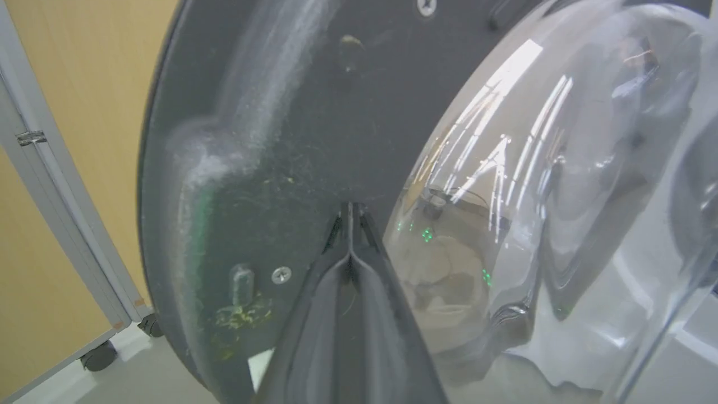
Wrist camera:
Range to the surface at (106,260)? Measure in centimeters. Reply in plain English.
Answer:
By my estimate, the surface at (106,260) is 58.0 centimetres from the camera.
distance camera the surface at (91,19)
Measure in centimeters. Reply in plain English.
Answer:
In camera coordinates, the surface at (91,19) has a depth of 44.6 centimetres.
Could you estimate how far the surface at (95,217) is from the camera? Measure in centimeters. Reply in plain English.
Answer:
Looking through the camera, the surface at (95,217) is about 54.4 centimetres away.
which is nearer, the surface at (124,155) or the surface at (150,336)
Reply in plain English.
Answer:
Measured from the camera, the closer of the surface at (124,155) and the surface at (150,336) is the surface at (124,155).
